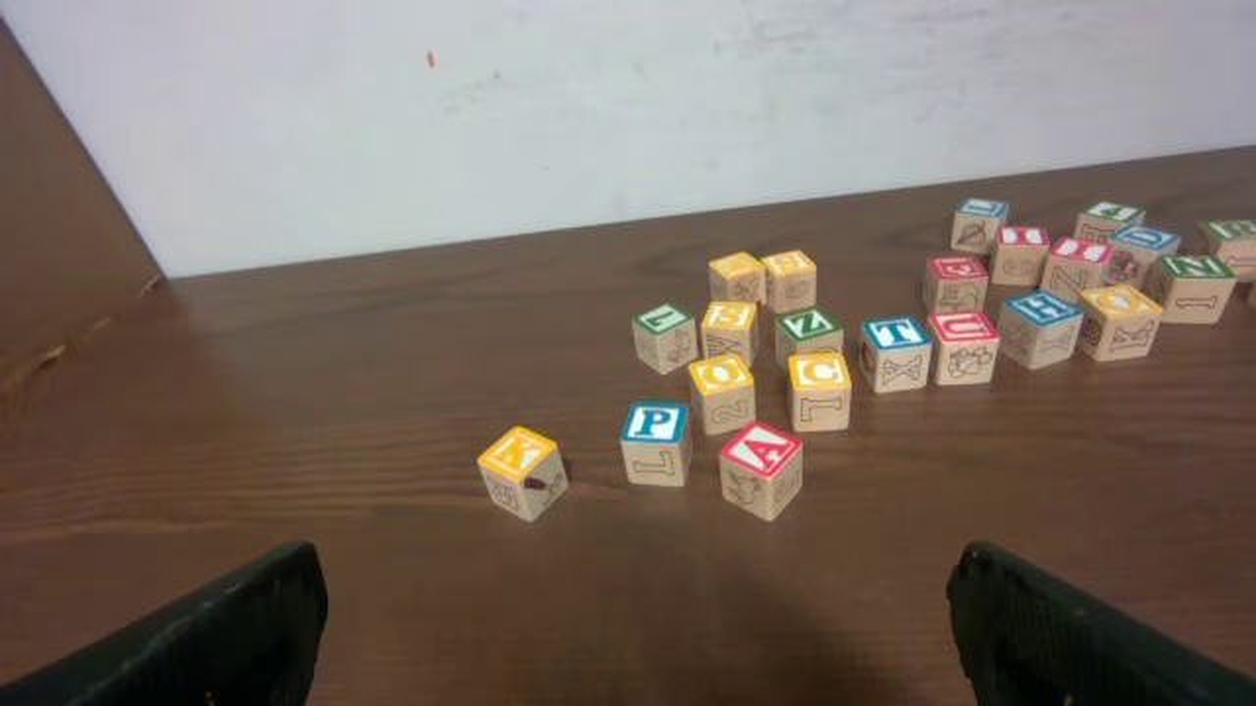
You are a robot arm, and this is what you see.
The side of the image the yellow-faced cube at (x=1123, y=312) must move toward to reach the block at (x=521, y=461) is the left.
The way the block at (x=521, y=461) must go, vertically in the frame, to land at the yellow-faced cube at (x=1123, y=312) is up.
